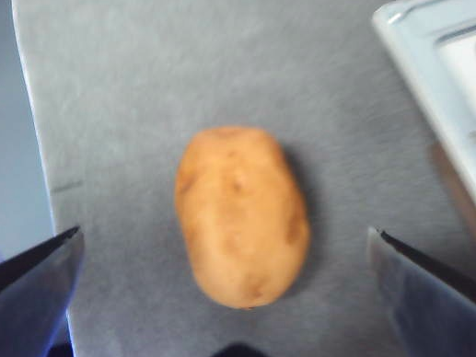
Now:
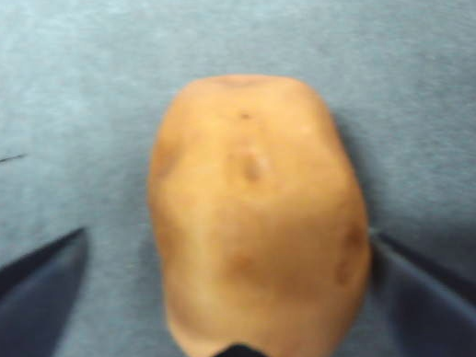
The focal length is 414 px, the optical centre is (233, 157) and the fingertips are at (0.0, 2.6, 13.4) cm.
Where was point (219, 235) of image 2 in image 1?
[220, 222]
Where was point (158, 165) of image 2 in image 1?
[181, 185]
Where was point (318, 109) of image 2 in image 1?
[272, 147]
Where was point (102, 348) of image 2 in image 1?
[143, 305]
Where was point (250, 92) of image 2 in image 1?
[233, 139]
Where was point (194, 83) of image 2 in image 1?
[200, 134]
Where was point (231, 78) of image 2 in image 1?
[221, 130]
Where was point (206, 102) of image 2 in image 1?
[208, 147]
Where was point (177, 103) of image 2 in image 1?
[191, 147]
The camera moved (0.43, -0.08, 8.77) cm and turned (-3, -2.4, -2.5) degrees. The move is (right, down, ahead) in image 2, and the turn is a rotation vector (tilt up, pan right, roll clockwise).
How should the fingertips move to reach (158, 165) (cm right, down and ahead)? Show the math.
In image 1: (181, 185)
Lens distortion: small
With the camera's turn undone = (181, 185) rotated by (3, 2.4, 2.5) degrees = (198, 161)
Disparity in x = 198 − 158 = 40 px
Pixels from centre = 198 − 233 = -35 px
Depth = (focal length × move right − pixels from centre × move ahead) / disparity = (414 × 0.43 − (-35) × 8.77) / 40 = (178.02 − (-306.95)) / 40 = 484.97 / 40 = 12.1 cm
Right of the camera = (x − centre x) × depth / focal length = (158 − 233) × 12.1 / 414 = -2.2 cm
Down from the camera = (y − centre y) × depth / focal length = (165 − 157) × 12.1 / 414 = 0.2 cm
From the fingertips = (right, down, depth) − fingertips = (-2.2, 0.2, 12.1) − (0.0, 2.6, 13.4) = (-2.2, -2.4, -1.3) cm
Would the fingertips close on that exact spot? no
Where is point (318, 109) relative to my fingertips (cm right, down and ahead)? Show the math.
In image 1: (272, 147)
Lens distortion: small
With the camera's turn undone = (272, 147) rotated by (3, 2.4, 2.5) degrees = (291, 127)
Disparity in x = 291 − 318 = -27 px
Pixels from centre = 291 − 233 = 58 px
Depth = (focal length × move right − pixels from centre × move ahead) / disparity = (414 × 0.43 − 58 × 8.77) / (-27) = (178.02 − 508.66) / (-27) = -330.64 / (-27) = 12.2 cm
Right of the camera = (x − centre x) × depth / focal length = (318 − 233) × 12.2 / 414 = 2.5 cm
Down from the camera = (y − centre y) × depth / focal length = (109 − 157) × 12.2 / 414 = -1.4 cm
From the fingertips = (right, down, depth) − fingertips = (2.5, -1.4, 12.2) − (0.0, 2.6, 13.4) = (2.5, -4.0, -1.2) cm
Would the fingertips close on that exact spot? no
